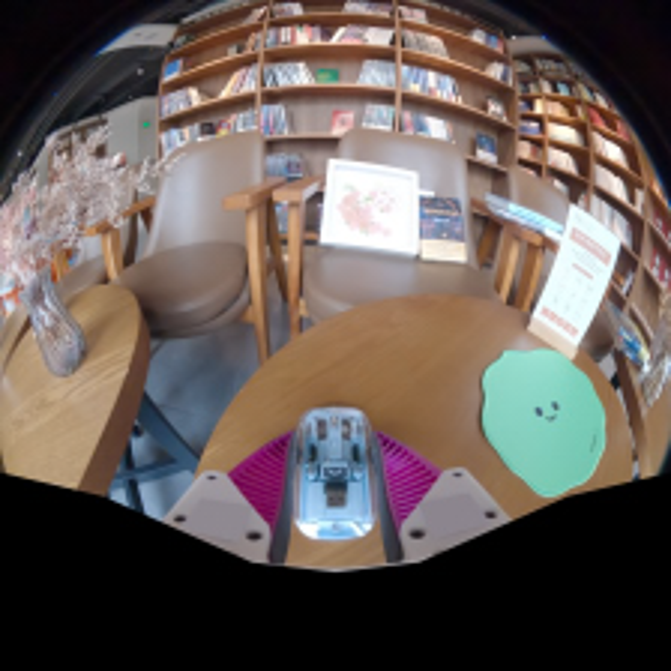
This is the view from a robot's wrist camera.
| more remote of the point at (184, 160) and the point at (474, 336) | the point at (184, 160) |
| the point at (142, 369) depth (from camera) | 27.9 centimeters |
| the point at (169, 438) distance to camera | 46.2 centimeters |
| the point at (292, 405) depth (from camera) | 23.2 centimeters |
